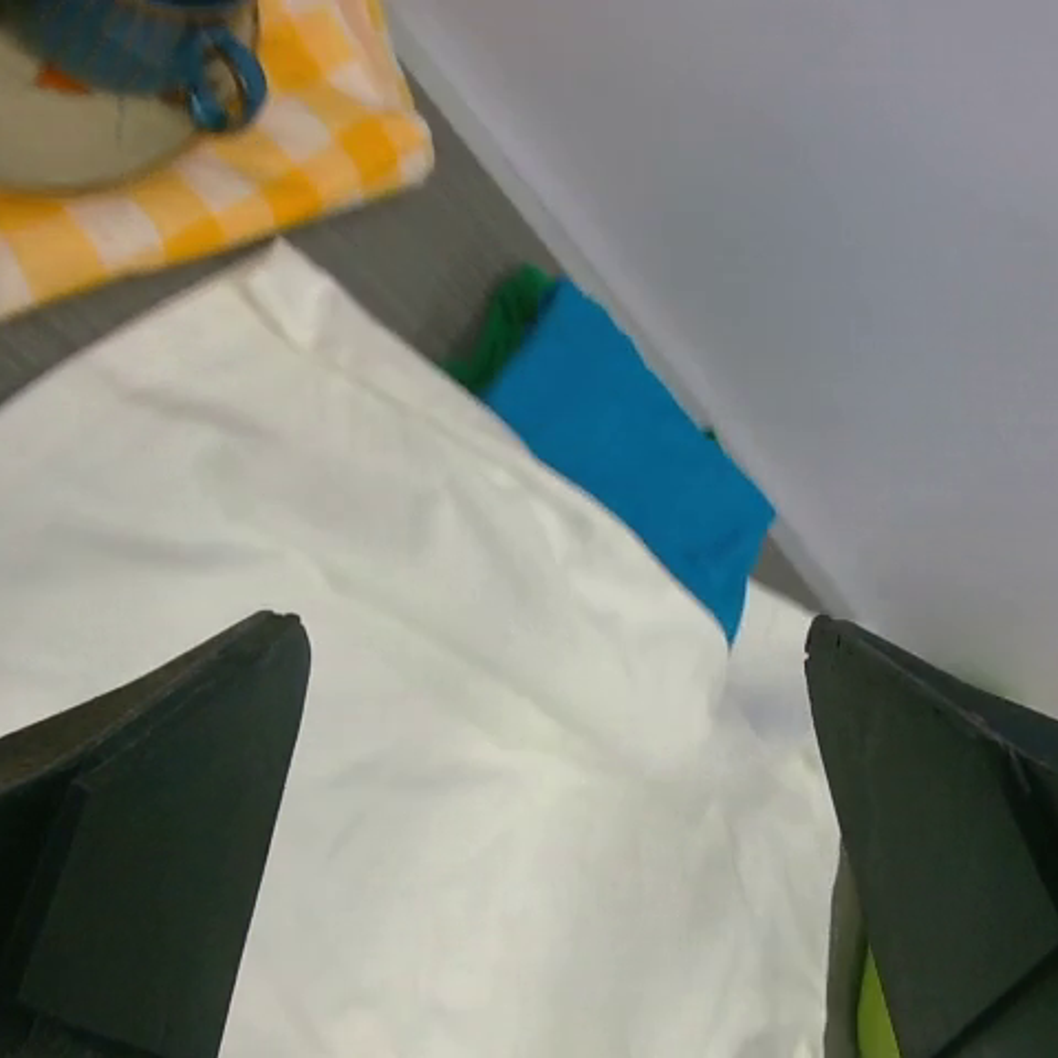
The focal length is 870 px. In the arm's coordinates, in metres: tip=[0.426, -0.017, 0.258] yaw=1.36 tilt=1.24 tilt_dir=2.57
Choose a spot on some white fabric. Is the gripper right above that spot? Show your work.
White fabric: at (552, 847)
Where the gripper would land: (86, 681)
Gap right in the image: about 0.242 m
Gap up in the image: about -0.081 m
Image right, in the arm's axes = (cos(yaw), sin(yaw)) = (cos(1.36), sin(1.36)) = (0.209, 0.978)
Image up, in the arm's axes = (-sin(yaw), cos(yaw)) = (-0.978, 0.209)
Move = gap right * image right + gap up * image up = 0.242 * (0.209, 0.978) + (-0.081) * (-0.978, 0.209) = (0.130, 0.220) m
New position = tip + move = (0.426, -0.017) + (0.130, 0.220) = (0.556, 0.203) m
Distance to move = sqrt(0.130^2 + 0.220^2) = 0.256 m
Lined up (within 0.02 m)? 0.256 >= 0.02, so no
